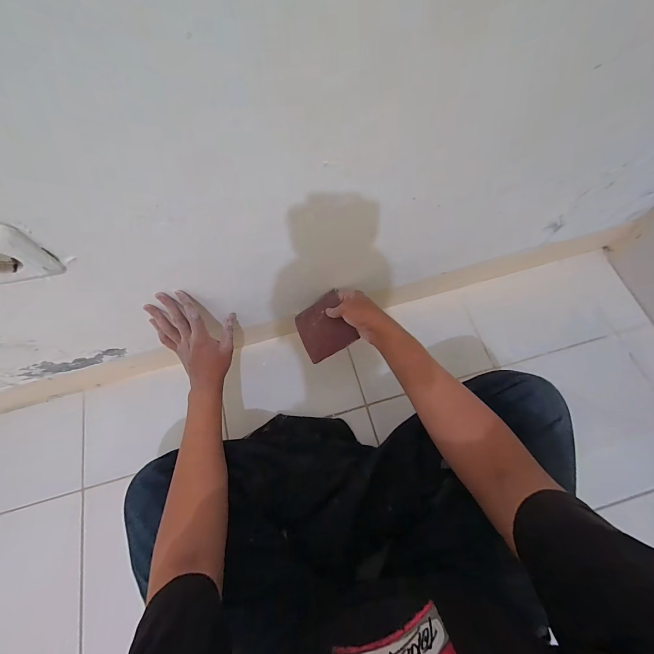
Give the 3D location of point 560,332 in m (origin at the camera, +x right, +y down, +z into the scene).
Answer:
(0.552, 0.012, 0.736)

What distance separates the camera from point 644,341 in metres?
0.714

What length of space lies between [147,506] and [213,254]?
39.7cm

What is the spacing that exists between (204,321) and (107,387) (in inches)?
15.27

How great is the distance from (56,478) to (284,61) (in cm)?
98.2

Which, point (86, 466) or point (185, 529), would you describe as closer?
point (185, 529)

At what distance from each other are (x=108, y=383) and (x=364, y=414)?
0.588 metres

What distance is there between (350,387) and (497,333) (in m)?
0.372

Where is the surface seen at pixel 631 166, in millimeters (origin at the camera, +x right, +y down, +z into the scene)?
(500, -263, 510)

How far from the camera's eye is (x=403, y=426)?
1.642ft

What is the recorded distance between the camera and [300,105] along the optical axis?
1.608 feet

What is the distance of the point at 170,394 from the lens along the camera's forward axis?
80.4 centimetres

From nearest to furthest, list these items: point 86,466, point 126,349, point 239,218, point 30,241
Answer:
point 30,241
point 239,218
point 126,349
point 86,466

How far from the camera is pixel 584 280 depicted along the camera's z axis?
770 mm

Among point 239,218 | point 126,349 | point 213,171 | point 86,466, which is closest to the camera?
point 213,171

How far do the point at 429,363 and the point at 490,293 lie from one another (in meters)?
0.425

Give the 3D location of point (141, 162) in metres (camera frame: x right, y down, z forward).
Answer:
(-0.241, -0.214, 0.403)

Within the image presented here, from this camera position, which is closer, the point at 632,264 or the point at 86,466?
the point at 86,466

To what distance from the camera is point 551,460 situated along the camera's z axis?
41.1 cm

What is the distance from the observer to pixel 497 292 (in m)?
0.756

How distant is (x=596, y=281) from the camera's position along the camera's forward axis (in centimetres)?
76.9

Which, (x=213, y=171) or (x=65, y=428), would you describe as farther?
(x=65, y=428)

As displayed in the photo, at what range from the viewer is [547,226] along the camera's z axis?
617 millimetres
